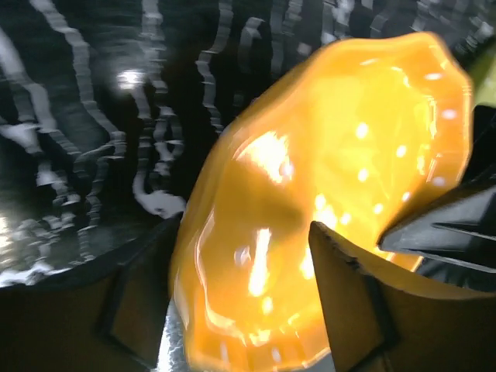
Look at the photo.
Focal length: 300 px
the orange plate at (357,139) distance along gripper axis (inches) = 1.3
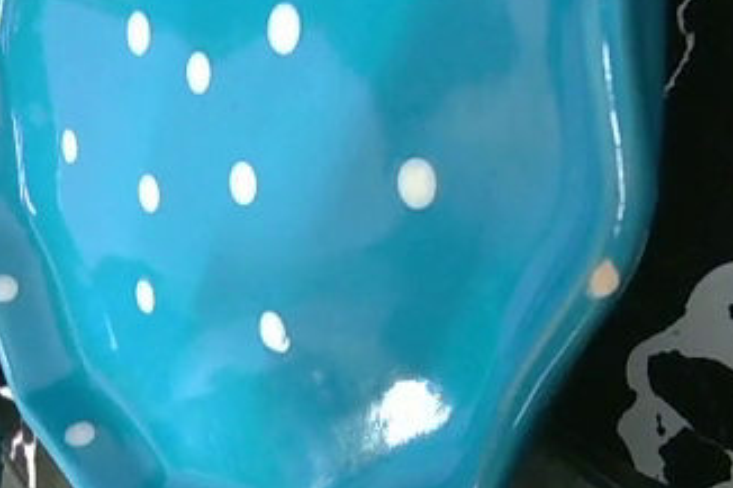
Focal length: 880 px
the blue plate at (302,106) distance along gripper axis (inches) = 1.8
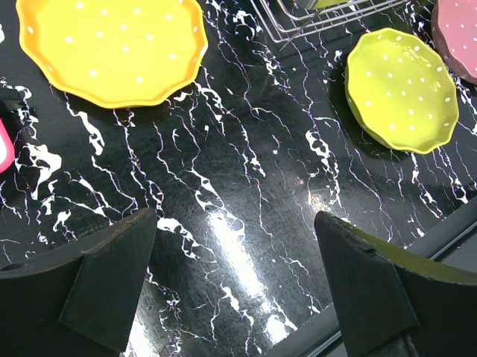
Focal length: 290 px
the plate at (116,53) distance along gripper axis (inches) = 9.4
